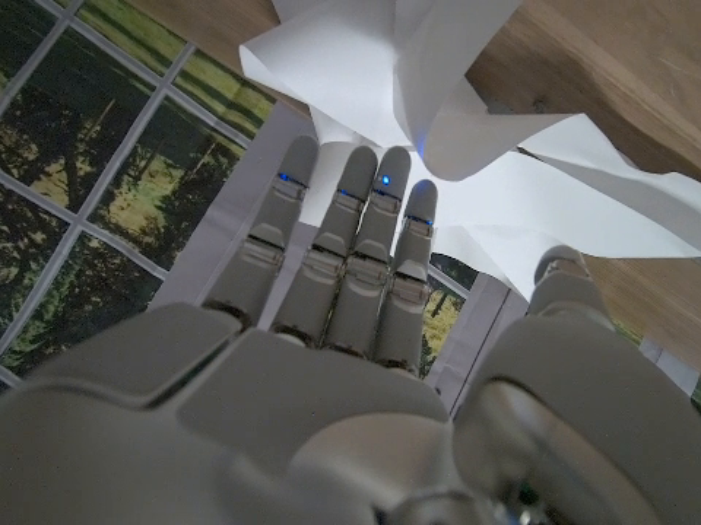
Looking through the camera, the spot at [533, 194] is about two hundred fifty-five millimetres away.
The picture puts the spot at [101, 149] at a depth of four hundred seventy-one millimetres.
The direct distance between the spot at [465, 247] and the spot at [533, 194] works out to one hundred eighty-six millimetres.
From the look of it, the spot at [102, 261] is four hundred seventy-seven millimetres from the camera.
The direct distance between the spot at [390, 114] and the spot at [660, 359] works out to six hundred fifty-seven millimetres.
